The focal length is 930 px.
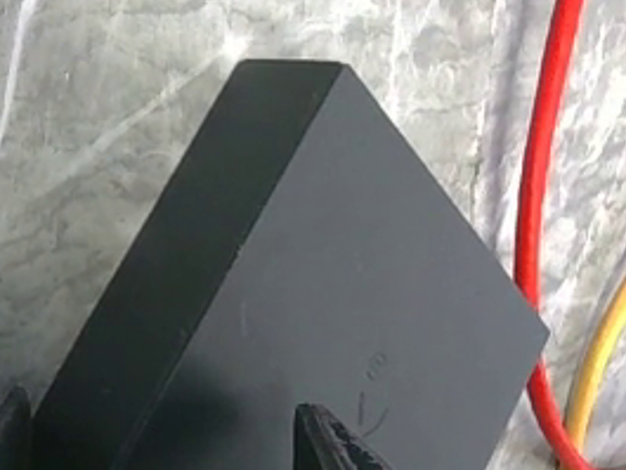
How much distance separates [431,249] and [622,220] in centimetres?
13.9

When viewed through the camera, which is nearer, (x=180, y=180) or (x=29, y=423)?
(x=29, y=423)

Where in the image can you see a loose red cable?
(544,142)

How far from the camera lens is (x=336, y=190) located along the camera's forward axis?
0.156 meters

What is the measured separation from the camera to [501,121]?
23.8 centimetres

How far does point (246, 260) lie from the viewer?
144mm

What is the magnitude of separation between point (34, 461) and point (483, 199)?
0.136m

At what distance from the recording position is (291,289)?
0.152m

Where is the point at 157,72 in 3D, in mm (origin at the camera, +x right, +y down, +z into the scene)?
(-27, -28, 158)

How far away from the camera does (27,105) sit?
140mm

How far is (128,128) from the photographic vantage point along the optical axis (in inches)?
6.11

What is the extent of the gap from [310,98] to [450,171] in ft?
0.265

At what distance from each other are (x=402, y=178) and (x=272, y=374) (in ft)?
0.140

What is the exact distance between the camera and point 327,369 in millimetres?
162

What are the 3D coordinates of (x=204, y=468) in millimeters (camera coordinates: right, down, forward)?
(-17, 37, 144)

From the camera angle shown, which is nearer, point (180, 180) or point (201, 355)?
point (201, 355)

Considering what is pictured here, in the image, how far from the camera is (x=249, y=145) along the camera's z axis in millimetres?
155

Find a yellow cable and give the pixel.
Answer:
(613, 327)
